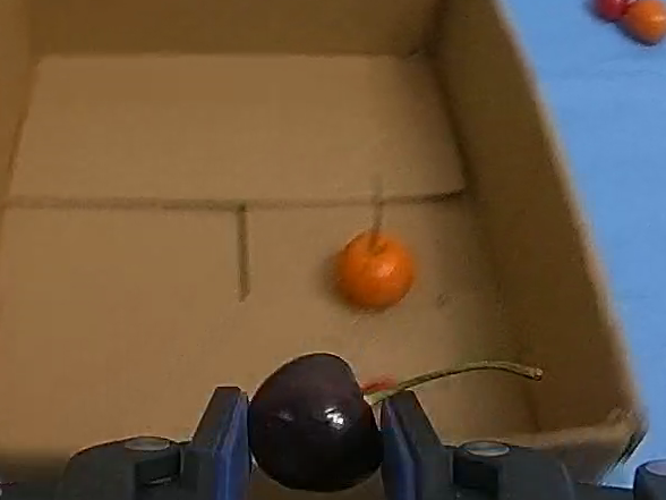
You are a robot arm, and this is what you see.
> Pretend the robot grabs the dark cherry at (314, 432) and brings it to the cardboard box at (174, 110). Does the gripper carry it left or right in the frame?
left
> If the cardboard box at (174, 110) were picked up and set down at the small orange fruit at (376, 269), which way would it have moved across the image: left or right?
right
> The small orange fruit at (376, 269) remains still. In the picture, must the cardboard box at (174, 110) travel down or up to get to it?
down
> Considering only width, is the small orange fruit at (376, 269) narrow enough to pass between fingers opened to 2 centimetres?
No
> On the screen, to get to the dark cherry at (314, 432), which vertical direction does the cardboard box at (174, 110) need to take?
down
> compared to the dark cherry at (314, 432), is the small orange fruit at (376, 269) farther from or closer to the camera?
farther
